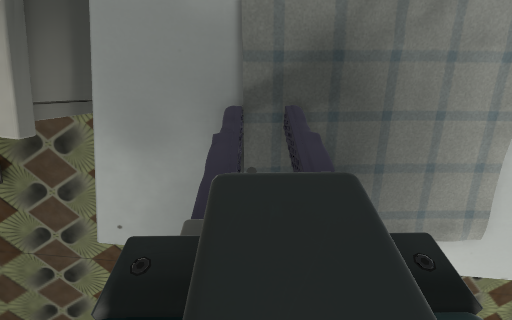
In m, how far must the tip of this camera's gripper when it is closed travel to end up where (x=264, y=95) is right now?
0.026

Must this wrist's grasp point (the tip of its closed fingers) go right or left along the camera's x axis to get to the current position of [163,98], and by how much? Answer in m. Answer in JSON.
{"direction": "left", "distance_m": 0.075}

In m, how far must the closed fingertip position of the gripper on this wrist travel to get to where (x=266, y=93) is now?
0.028

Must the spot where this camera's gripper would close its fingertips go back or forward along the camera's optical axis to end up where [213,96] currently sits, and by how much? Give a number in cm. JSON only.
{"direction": "forward", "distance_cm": 2.0}

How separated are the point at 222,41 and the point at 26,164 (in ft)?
4.568

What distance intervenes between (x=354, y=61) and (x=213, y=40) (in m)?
0.105

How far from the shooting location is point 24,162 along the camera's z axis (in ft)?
3.643

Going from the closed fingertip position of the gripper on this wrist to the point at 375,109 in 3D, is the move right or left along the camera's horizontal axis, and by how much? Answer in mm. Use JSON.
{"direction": "right", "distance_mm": 89}

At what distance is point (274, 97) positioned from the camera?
0.185 metres

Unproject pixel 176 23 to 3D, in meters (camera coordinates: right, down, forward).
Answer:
(-0.056, -0.097, 0.172)

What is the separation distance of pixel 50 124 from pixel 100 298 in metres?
1.354

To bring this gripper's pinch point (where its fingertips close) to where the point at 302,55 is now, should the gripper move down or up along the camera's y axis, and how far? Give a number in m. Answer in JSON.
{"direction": "up", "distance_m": 0.047}

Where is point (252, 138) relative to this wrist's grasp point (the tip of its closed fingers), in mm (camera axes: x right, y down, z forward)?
(-8, 12, 25)

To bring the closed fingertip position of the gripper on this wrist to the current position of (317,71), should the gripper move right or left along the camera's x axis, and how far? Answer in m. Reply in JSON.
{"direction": "right", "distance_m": 0.040}

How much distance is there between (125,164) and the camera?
0.197 meters

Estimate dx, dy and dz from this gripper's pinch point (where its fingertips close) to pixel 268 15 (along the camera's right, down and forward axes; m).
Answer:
(0.004, -0.072, 0.004)

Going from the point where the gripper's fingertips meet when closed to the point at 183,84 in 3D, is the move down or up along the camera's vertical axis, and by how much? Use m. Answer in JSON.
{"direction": "up", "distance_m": 0.027}

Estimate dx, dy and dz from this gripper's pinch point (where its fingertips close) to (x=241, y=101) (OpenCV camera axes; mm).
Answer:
(-16, -16, 22)

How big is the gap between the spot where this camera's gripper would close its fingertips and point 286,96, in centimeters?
3.2

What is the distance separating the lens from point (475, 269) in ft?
0.793
